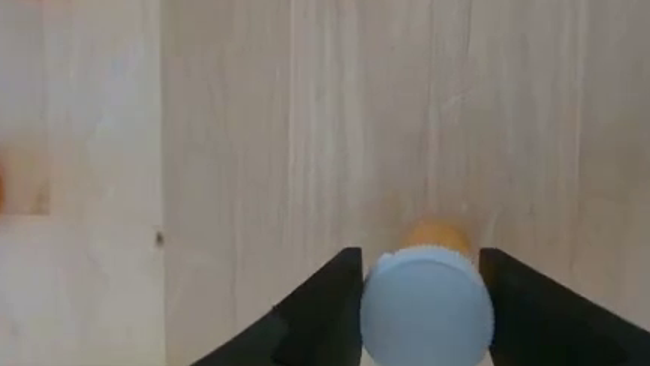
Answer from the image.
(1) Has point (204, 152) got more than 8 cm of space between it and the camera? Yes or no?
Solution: yes
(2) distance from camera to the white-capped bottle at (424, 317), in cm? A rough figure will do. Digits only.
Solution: 9
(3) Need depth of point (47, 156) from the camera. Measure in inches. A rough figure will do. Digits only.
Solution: 8
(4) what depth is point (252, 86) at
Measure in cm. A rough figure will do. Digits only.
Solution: 17
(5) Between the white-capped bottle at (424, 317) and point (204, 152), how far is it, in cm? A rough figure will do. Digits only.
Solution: 11
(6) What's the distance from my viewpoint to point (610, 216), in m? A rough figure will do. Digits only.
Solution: 0.14
